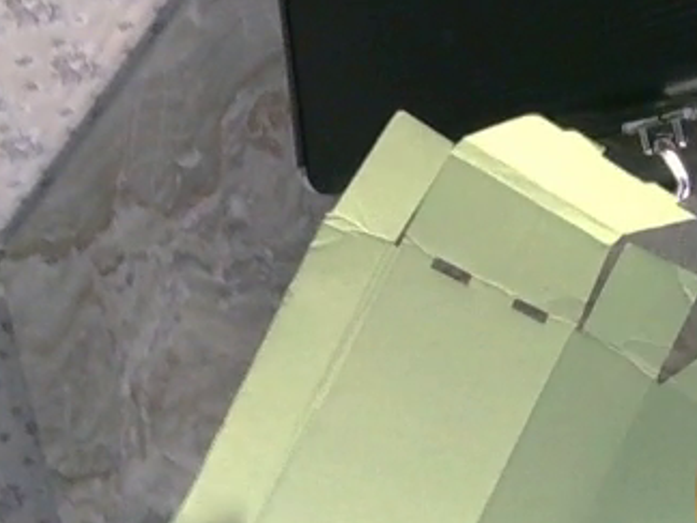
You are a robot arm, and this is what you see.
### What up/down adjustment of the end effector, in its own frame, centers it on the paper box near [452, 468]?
Down by 180 mm

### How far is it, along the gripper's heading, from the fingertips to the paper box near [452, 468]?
About 174 mm

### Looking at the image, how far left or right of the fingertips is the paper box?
Right by 52 mm

